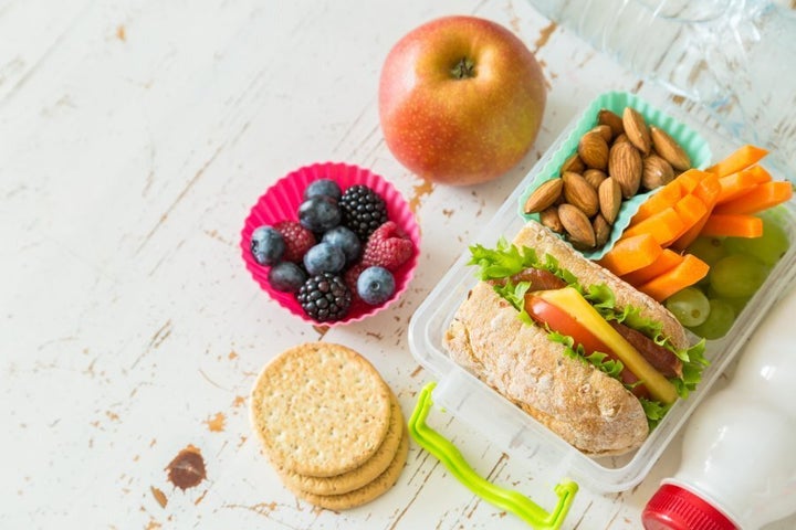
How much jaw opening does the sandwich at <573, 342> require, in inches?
2.5
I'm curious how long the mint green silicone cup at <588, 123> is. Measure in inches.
3.1
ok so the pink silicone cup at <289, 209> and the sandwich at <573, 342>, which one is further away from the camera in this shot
pink silicone cup
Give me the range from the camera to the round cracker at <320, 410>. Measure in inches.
23.5
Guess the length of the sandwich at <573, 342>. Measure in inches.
3.8
